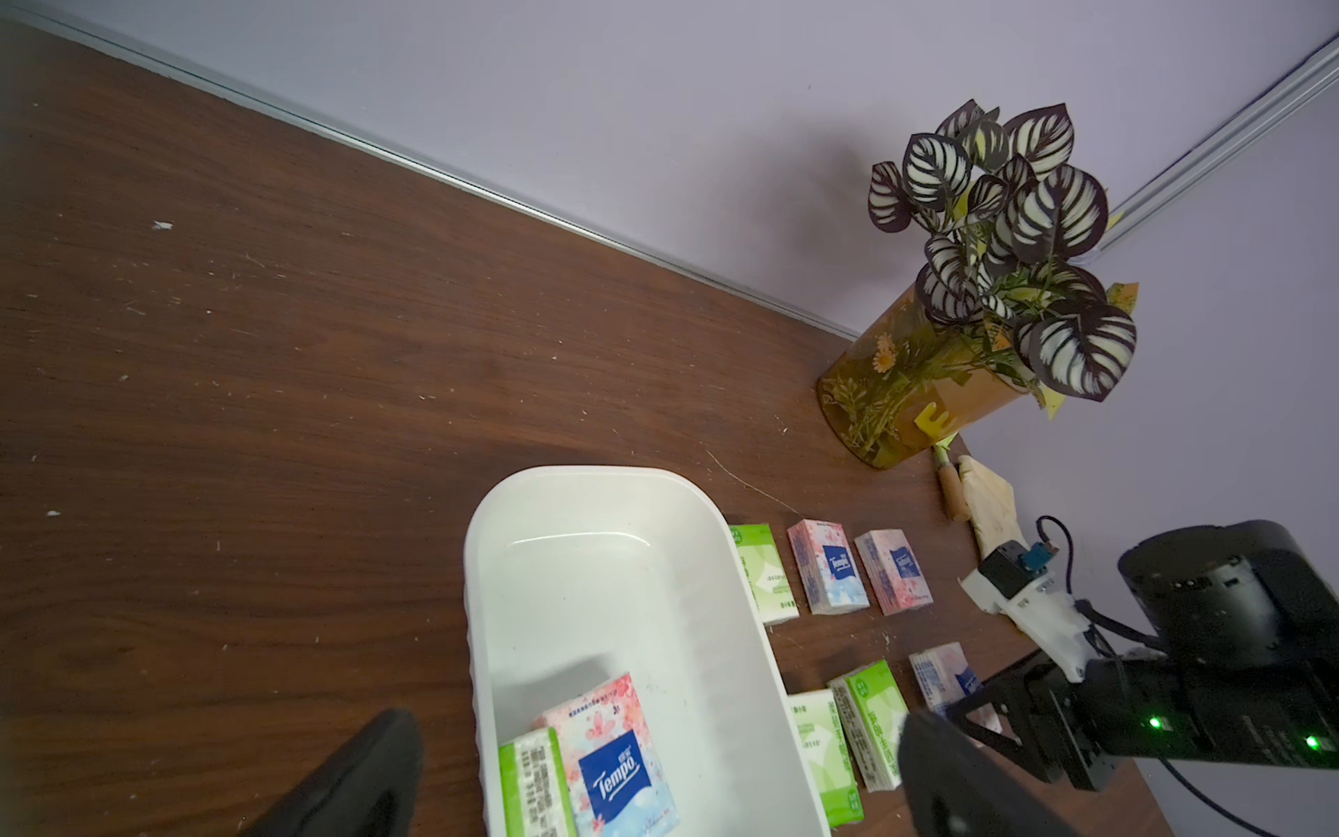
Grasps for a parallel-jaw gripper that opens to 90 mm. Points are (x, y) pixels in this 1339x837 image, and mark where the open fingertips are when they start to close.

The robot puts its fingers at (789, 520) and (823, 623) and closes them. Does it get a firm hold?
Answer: Yes

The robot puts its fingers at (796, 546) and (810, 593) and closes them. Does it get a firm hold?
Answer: No

